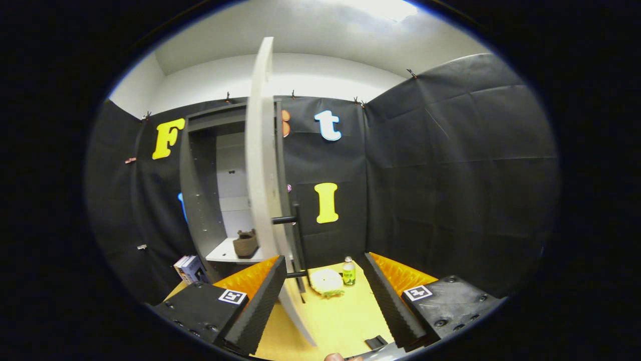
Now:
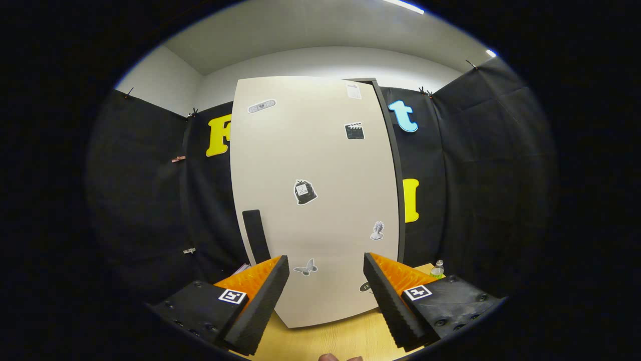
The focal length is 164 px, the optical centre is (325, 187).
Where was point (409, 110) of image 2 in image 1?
[336, 120]
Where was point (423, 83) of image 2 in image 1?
[361, 92]
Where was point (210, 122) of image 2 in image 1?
[158, 126]
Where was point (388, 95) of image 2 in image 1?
[318, 105]
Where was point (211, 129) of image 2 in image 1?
[158, 133]
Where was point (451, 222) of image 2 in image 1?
[373, 223]
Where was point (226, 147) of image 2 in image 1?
[169, 151]
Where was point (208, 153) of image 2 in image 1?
[154, 156]
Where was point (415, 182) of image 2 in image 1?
[334, 186]
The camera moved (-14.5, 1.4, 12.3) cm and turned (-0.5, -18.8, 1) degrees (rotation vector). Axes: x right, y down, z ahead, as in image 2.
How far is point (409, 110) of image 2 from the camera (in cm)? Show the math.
In image 1: (336, 120)
Lens distortion: too large to triangulate
Depth by eye ≈ 86.1 cm
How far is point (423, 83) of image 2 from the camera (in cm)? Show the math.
In image 1: (361, 92)
Lens distortion: too large to triangulate
Depth by eye ≈ 86.2 cm
